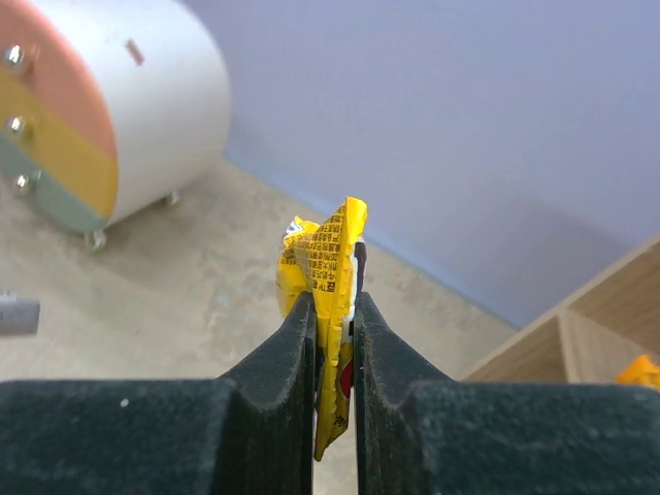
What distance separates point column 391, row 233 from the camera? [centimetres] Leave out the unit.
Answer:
76.4
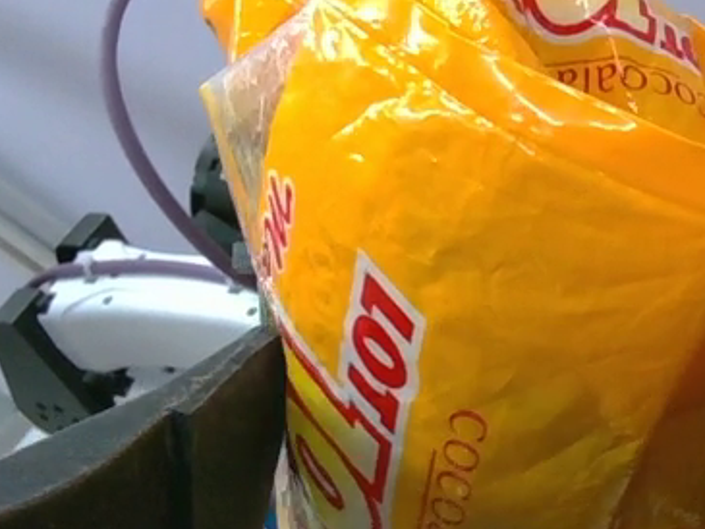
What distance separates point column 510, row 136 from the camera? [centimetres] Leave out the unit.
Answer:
9.1
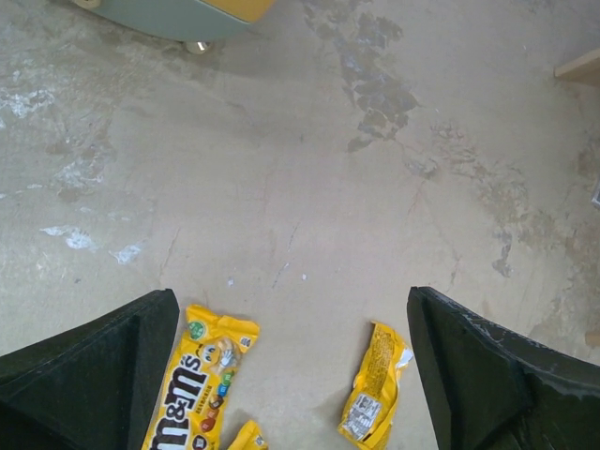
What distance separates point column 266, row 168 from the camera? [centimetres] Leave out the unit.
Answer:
38.2
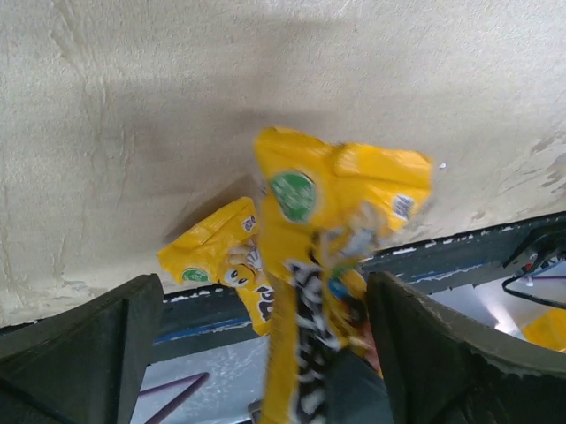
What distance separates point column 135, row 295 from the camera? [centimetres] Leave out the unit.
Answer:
11.9
